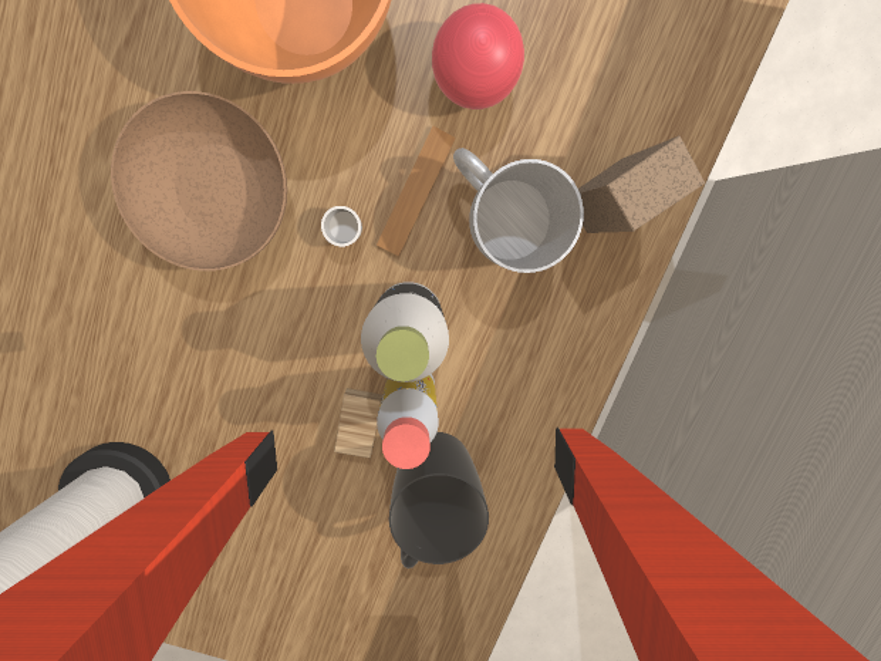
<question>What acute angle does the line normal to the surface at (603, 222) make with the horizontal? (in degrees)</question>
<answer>0</answer>
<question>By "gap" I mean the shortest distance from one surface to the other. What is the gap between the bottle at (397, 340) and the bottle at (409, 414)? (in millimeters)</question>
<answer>12</answer>
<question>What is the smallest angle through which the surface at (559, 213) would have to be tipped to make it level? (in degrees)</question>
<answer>85</answer>
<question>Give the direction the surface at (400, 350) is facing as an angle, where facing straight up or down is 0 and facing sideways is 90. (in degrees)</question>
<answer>0</answer>
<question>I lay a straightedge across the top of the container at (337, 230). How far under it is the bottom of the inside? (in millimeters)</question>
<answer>17</answer>
